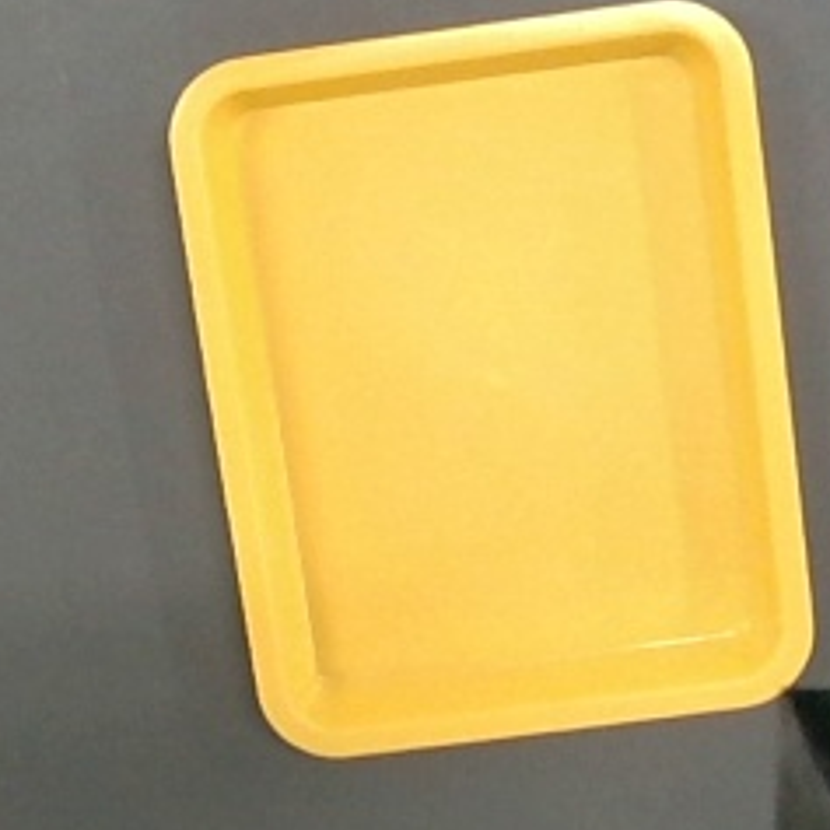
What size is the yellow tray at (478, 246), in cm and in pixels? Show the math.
Actual size ≈ 33.2 cm
Edge pixels: (451, 32), (544, 730)
Apparent size = √((544 − 451)² + (730 − 32)²) = 704 px
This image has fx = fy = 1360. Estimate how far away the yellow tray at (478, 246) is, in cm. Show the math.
Distance from the camera = focal length × actual size ÷ apparent size = 1360 × 33.2 ÷ 704 = 64.1 cm
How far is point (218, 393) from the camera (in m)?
0.628
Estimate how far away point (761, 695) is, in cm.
64.1
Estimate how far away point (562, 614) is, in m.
0.664
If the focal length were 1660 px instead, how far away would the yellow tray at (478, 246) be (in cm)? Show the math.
Distance from the camera = focal length × actual size ÷ apparent size = 1660 × 33.2 ÷ 704 = 78.3 cm
